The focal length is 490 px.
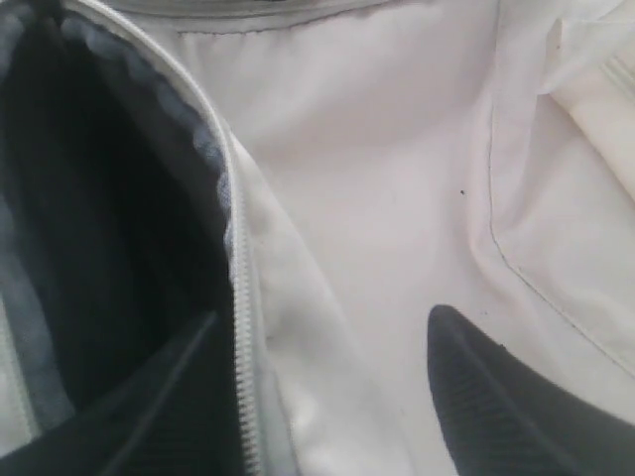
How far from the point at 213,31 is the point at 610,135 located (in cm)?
19.2

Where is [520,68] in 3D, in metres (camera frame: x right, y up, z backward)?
(0.100, 0.073, -0.241)

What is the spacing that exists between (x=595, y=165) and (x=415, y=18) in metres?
0.112

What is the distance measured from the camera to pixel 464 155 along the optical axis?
243 mm

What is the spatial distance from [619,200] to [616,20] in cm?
8.6

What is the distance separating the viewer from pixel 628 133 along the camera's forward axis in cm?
23.1

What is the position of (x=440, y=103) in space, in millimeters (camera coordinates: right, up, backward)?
(62, 57, -244)

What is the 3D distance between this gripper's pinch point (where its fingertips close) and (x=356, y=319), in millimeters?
109

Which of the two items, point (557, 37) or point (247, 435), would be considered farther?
point (557, 37)

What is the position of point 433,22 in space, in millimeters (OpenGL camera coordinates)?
(55, 92, -232)

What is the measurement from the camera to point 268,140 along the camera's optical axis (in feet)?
0.784

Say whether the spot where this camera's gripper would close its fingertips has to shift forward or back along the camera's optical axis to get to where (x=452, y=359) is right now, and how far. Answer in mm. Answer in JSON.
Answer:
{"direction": "back", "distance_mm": 30}

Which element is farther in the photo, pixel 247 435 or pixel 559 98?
pixel 559 98

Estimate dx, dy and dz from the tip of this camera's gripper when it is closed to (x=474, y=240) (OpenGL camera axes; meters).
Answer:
(0.074, 0.023, -0.113)

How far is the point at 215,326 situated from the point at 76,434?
3.8 cm

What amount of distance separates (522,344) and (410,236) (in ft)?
0.224

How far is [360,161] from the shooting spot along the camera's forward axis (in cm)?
24.3

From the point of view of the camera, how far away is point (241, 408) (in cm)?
10.5

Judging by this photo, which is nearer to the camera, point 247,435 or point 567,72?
point 247,435

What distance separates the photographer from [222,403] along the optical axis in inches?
3.83

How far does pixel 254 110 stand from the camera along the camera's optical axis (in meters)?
0.238

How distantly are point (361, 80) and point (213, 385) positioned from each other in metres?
0.179

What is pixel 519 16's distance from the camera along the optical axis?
23.5 centimetres

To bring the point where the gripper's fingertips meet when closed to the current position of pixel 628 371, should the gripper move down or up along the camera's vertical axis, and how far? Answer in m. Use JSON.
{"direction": "down", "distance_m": 0.031}

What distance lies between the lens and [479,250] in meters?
0.232
